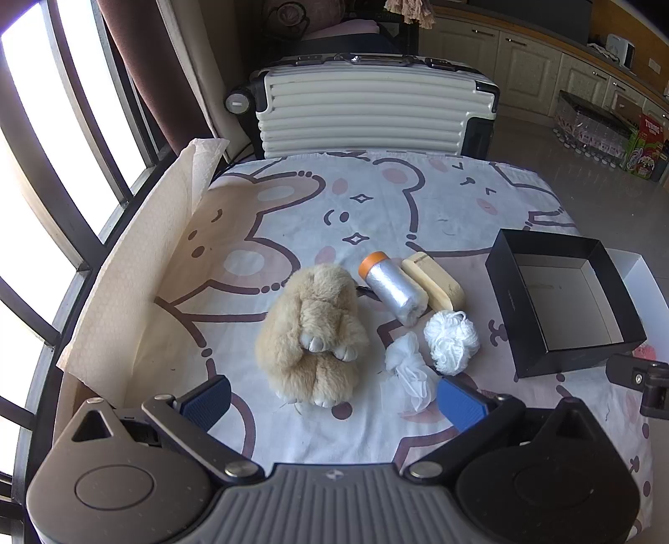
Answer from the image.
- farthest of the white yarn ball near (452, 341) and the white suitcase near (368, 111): white suitcase
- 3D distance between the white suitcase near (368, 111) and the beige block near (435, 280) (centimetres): 39
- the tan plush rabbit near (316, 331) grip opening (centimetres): 11
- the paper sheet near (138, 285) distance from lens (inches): 13
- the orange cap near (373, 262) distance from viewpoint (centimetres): 38
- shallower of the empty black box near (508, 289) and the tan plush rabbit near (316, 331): tan plush rabbit
